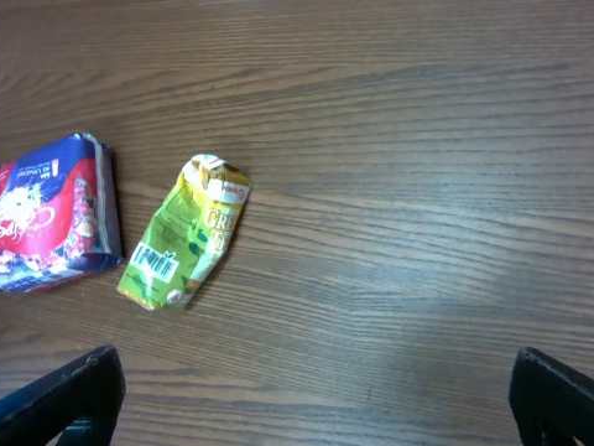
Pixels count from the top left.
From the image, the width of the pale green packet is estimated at 64 millimeters.
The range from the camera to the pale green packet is 333 millimeters.
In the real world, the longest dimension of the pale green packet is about 131 millimeters.
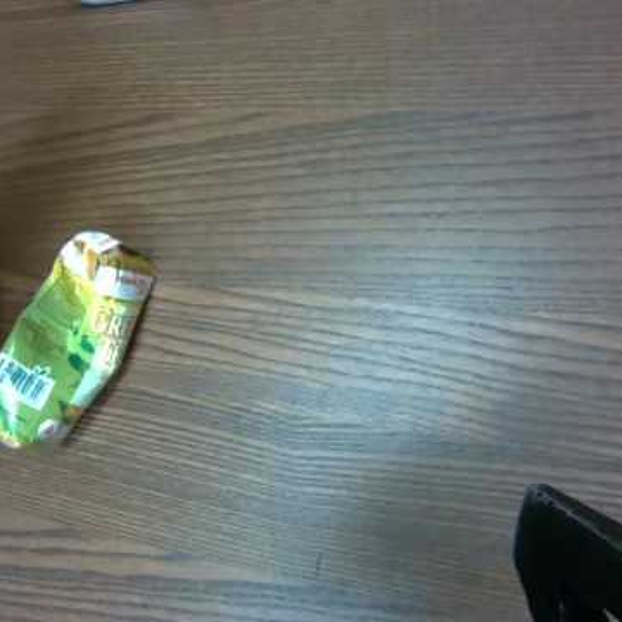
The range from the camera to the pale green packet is 335 millimeters.
